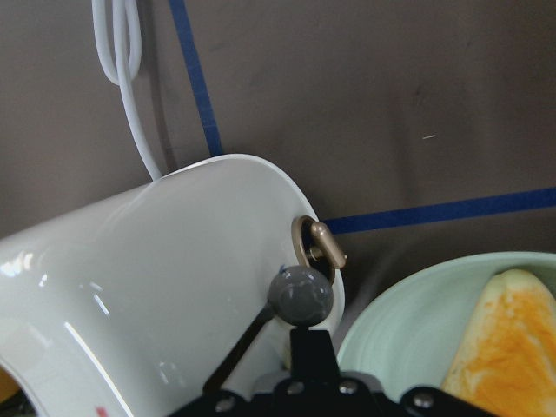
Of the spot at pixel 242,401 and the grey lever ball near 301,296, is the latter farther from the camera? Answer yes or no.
yes

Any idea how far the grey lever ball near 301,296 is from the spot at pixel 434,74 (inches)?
5.3 inches

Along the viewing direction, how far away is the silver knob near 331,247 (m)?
0.202 metres

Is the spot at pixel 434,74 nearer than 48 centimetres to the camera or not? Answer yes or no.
yes

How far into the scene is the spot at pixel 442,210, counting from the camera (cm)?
22.2 centimetres

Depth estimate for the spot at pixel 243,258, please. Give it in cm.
15.9 centimetres

